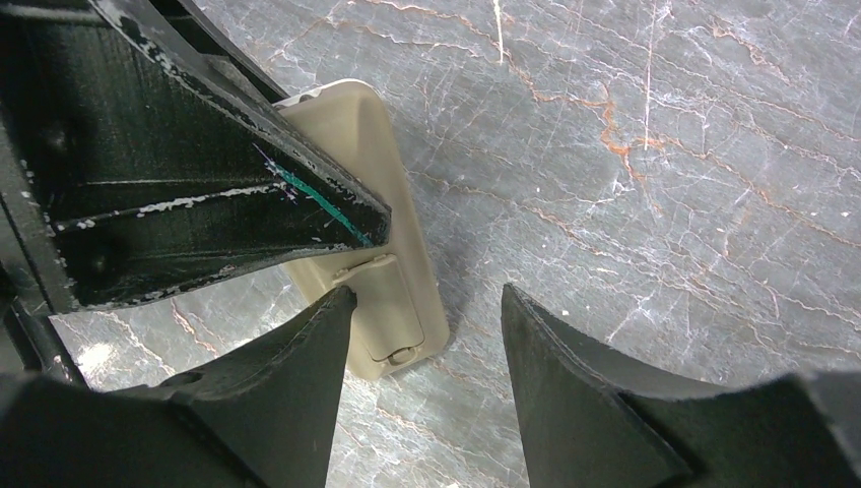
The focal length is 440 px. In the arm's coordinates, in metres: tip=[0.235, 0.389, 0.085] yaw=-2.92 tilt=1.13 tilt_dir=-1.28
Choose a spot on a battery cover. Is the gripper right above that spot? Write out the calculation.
Battery cover: at (391, 315)
Spot straight below the gripper: (436, 305)
Offset right in the picture ~ -0.015 m
Offset up in the picture ~ -0.005 m
Picture right, in the arm's axes = (cos(yaw), sin(yaw)) = (cos(-2.92), sin(-2.92)) = (-0.976, -0.220)
Picture up, in the arm's axes = (-sin(yaw), cos(yaw)) = (0.220, -0.976)
Move = offset right * picture right + offset up * picture up = -0.015 * (-0.976, -0.220) + (-0.005) * (0.220, -0.976) = (0.014, 0.008) m
New position = tip + move = (0.235, 0.389) + (0.014, 0.008) = (0.249, 0.397) m
Length of the move = sqrt(0.014**2 + 0.008**2) = 0.016 m
Lined up (within 0.02 m)? 0.016 < 0.02, so yes
